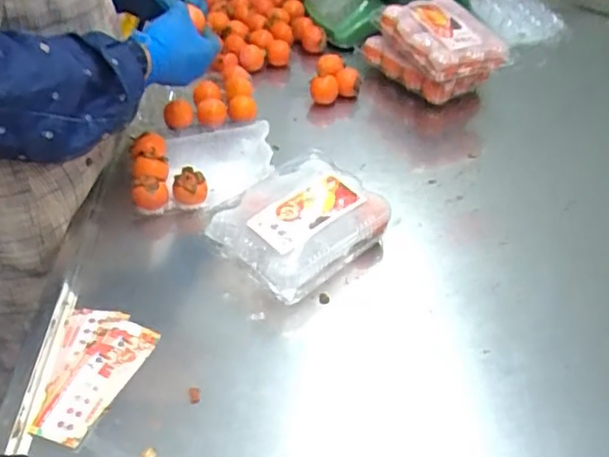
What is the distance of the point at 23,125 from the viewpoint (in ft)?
1.806

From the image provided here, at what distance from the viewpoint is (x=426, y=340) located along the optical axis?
648mm

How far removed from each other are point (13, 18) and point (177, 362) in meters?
0.368

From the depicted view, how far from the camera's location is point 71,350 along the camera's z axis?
2.006 ft

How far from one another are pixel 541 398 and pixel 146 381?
15.13 inches

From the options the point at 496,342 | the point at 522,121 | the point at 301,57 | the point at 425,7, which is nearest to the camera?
the point at 496,342

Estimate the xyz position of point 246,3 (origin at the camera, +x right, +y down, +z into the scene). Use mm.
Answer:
(-102, -399, 1093)

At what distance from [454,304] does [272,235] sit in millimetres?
218

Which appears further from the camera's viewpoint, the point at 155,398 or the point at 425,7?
the point at 425,7

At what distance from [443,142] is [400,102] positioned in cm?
11.6

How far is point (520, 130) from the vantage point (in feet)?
4.489

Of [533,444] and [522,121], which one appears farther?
[522,121]

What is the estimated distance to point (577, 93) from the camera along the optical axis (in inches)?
51.03

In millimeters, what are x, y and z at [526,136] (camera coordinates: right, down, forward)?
(502, -208, 1388)

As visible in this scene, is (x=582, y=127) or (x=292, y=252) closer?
(x=292, y=252)

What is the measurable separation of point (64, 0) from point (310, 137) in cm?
43.7

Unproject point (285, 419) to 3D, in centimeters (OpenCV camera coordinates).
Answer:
(-1.7, 17.6, 56.8)

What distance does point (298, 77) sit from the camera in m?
1.090

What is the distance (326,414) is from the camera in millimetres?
578

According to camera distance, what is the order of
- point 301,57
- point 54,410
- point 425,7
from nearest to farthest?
point 54,410
point 425,7
point 301,57

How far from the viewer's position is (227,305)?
0.707m

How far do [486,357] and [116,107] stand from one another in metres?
0.449

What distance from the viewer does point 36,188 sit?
2.162 ft
